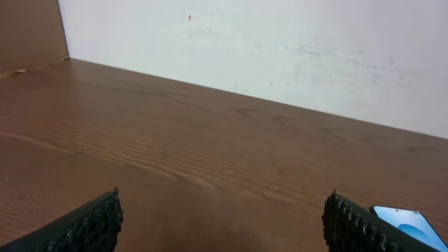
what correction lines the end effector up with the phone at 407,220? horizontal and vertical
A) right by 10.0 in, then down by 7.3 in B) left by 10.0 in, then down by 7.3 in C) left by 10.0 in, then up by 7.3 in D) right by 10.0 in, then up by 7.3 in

A) right by 10.0 in, then down by 7.3 in

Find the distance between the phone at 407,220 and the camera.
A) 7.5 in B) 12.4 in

B) 12.4 in

